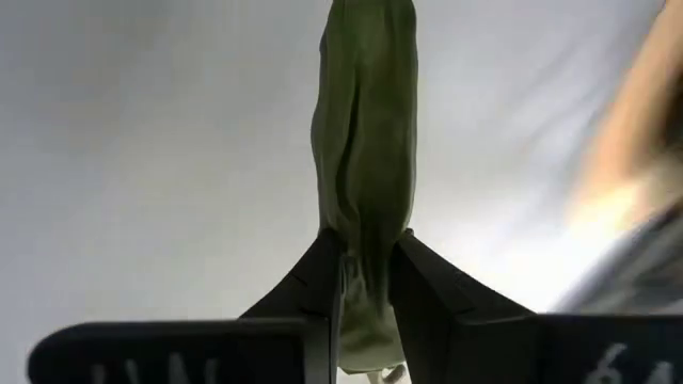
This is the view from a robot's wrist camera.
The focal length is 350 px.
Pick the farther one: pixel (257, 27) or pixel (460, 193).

Pixel (460, 193), I'd say.

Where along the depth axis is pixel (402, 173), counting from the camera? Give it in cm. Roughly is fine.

It's about 9 centimetres away.

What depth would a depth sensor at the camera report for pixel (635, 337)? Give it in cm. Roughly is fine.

I'd estimate 3 centimetres.

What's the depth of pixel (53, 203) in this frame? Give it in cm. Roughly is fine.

It's about 12 centimetres away.

